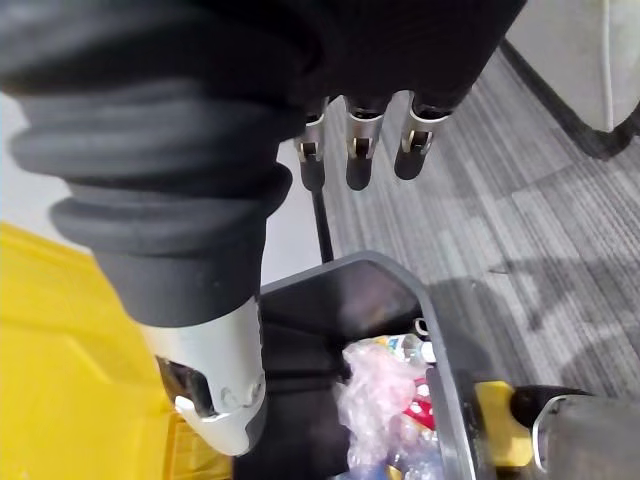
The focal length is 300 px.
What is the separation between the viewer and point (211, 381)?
0.069 m

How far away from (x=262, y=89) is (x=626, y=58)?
0.398 m

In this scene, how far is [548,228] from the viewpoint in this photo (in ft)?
1.775

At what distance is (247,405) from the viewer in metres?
0.078

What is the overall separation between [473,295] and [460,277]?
1.71 inches

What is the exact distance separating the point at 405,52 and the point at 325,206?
884 mm

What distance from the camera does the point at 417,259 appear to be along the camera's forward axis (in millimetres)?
685

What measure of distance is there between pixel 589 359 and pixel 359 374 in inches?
13.53

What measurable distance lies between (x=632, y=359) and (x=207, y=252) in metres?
0.613

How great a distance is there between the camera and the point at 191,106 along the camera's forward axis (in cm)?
4.2

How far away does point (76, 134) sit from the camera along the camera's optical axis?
0.139 feet

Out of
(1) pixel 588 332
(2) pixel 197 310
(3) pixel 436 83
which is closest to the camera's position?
(2) pixel 197 310

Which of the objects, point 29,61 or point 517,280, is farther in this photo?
point 517,280

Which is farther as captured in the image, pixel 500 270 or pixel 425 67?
pixel 500 270

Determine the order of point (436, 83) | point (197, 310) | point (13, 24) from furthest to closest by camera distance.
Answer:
point (436, 83), point (197, 310), point (13, 24)

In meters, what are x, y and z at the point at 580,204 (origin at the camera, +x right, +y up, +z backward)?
(0.468, 0.082, -0.523)

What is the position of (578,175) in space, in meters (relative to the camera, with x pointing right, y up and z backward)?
(0.477, 0.136, -0.537)

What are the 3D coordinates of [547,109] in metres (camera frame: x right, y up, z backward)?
(0.473, 0.286, -0.603)

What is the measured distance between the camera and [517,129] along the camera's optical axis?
62.9 cm

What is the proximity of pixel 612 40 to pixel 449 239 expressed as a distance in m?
0.431

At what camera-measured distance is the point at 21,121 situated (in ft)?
1.266

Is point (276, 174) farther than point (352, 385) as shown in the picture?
No

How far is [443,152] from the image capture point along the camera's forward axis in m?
0.728
